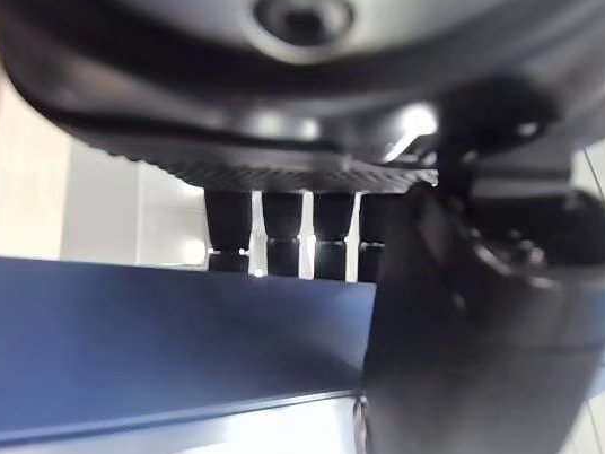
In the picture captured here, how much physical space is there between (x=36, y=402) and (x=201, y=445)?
0.034m

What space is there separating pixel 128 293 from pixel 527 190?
0.274 feet

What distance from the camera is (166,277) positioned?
0.291 feet

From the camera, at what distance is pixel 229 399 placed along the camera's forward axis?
0.069 metres

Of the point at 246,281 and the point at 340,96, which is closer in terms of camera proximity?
the point at 340,96

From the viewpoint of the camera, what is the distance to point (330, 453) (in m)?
0.095

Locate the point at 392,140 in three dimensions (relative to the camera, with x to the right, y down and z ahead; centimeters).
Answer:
(1.3, -1.3, 5.1)

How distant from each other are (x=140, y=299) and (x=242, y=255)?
48mm

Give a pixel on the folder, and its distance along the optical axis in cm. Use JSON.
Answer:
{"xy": [137, 356], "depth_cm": 7.1}

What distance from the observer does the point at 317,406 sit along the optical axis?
7.5 centimetres

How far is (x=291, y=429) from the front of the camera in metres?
0.080

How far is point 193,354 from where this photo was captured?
0.075 m

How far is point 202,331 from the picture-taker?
8.0 cm

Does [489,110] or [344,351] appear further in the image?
[344,351]

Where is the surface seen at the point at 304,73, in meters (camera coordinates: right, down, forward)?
(0.000, -0.020, 0.047)

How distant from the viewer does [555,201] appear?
0.048 metres

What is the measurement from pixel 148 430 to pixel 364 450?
4.7cm

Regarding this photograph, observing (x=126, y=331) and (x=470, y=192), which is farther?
(x=126, y=331)
